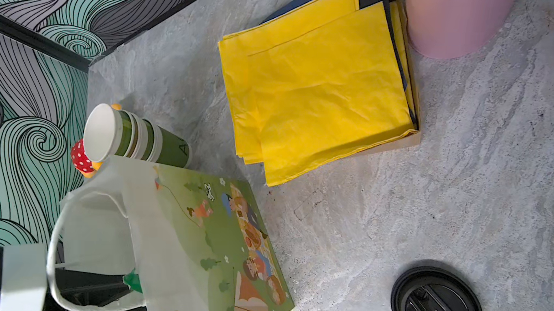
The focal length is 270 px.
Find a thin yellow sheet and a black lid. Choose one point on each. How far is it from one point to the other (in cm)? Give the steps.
Thin yellow sheet: at (328, 95), depth ≈ 39.4 cm
Black lid: at (436, 309), depth ≈ 31.6 cm
Gap in the image plane ≈ 27.3 cm
Depth gap = 39.4 − 31.6 = 7.8 cm
Distance = √(gap in the image plane² + depth gap²) = √(27.3² + 7.8²) = 28.4 cm
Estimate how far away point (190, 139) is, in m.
0.587
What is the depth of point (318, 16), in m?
0.390
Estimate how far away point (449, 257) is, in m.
0.337
